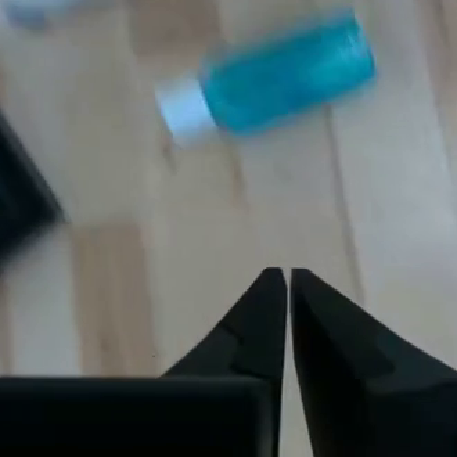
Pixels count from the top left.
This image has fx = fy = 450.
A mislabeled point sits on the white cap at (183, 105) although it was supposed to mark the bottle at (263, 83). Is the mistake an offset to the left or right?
left

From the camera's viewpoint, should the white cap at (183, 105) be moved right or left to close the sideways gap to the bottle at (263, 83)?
right

